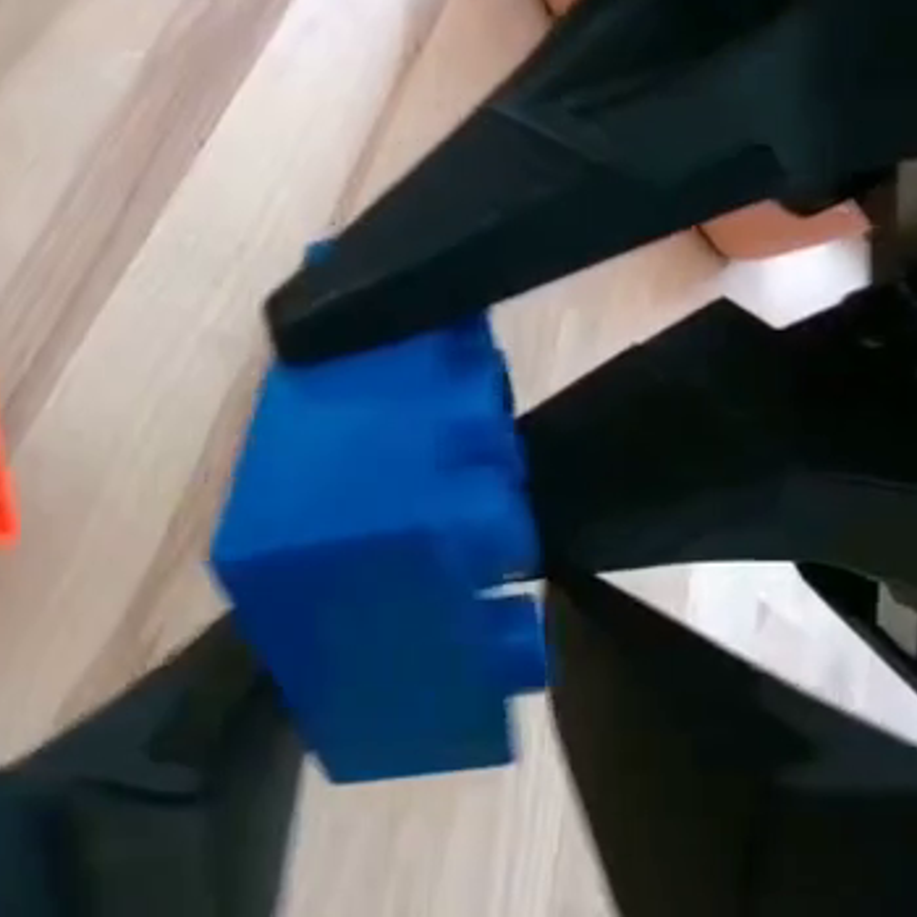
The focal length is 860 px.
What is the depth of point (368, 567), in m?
0.069
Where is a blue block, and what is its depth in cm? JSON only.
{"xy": [378, 522], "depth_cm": 6.8}
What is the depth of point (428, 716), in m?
0.081
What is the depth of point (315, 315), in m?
0.090
